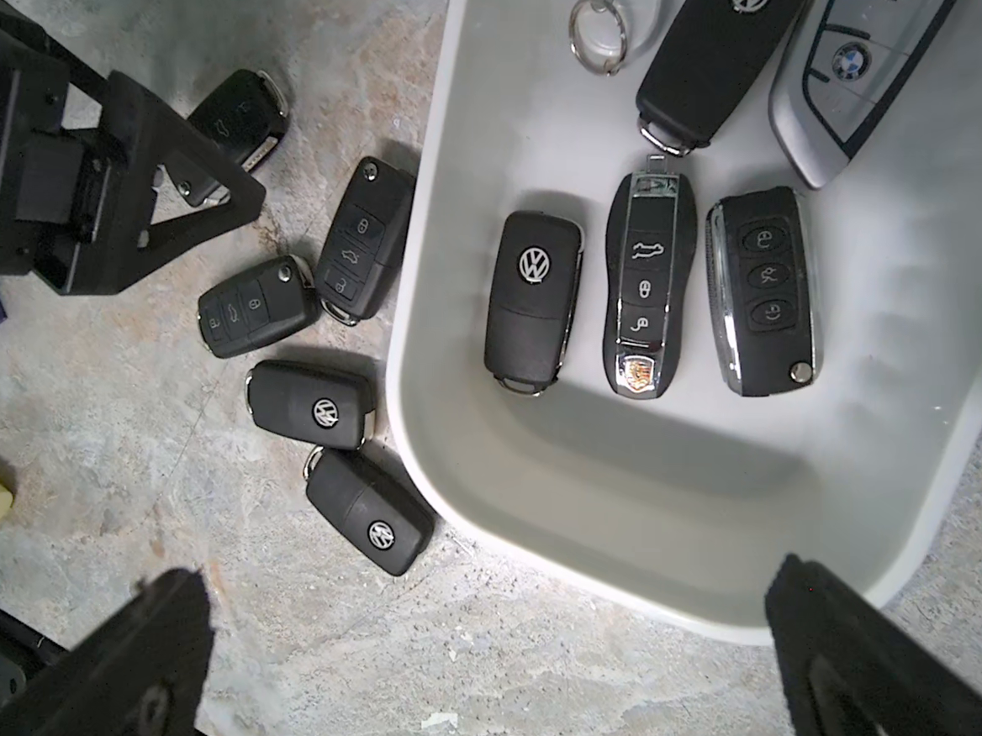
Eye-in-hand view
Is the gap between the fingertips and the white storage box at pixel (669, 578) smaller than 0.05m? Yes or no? No
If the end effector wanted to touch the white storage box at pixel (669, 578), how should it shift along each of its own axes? Right by 0.061m, down by 0.057m, forward by 0.074m
